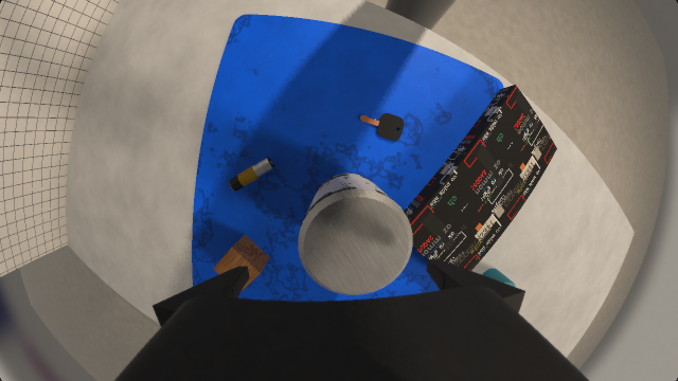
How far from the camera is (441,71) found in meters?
0.230

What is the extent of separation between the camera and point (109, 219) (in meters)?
0.254

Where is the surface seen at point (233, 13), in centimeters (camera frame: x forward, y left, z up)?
(21.5, 12.7, 21.3)

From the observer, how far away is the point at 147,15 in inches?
8.09

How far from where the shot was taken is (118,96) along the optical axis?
22.5cm

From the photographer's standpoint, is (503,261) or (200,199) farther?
(503,261)

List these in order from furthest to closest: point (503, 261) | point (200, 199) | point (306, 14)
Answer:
point (503, 261)
point (200, 199)
point (306, 14)

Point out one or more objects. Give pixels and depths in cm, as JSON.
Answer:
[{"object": "battery", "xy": [251, 174], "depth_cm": 23.2}, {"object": "block", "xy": [244, 257], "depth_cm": 22.1}, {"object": "box", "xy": [482, 183], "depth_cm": 21.8}, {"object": "can", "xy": [354, 236], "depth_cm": 14.3}, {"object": "key", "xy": [387, 125], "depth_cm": 23.7}]

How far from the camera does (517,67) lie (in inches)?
37.59

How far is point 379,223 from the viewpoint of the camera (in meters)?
0.142

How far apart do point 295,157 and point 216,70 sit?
5.54 inches

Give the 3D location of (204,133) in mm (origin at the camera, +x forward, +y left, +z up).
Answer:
(237, 151, 64)

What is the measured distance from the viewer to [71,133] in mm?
235

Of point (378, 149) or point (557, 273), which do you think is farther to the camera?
point (557, 273)

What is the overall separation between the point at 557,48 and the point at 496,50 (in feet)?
2.102

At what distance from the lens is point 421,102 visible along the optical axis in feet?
0.774

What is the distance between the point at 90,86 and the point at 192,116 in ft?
0.844

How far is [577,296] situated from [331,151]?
0.590 metres
